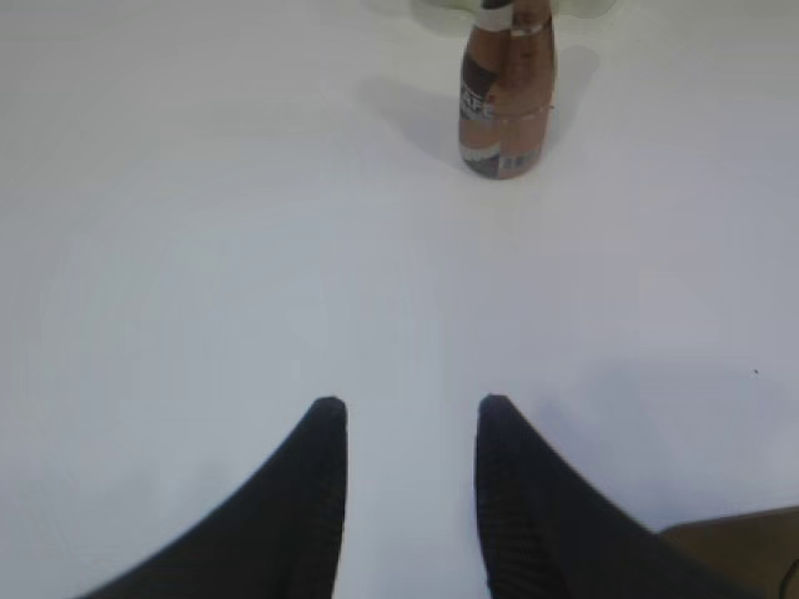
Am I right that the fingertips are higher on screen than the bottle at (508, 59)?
no
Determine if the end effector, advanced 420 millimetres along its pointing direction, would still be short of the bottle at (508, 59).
no
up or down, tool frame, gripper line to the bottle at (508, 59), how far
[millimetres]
64 millimetres up
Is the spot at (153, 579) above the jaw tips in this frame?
no
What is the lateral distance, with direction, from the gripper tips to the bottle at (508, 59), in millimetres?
56 millimetres right
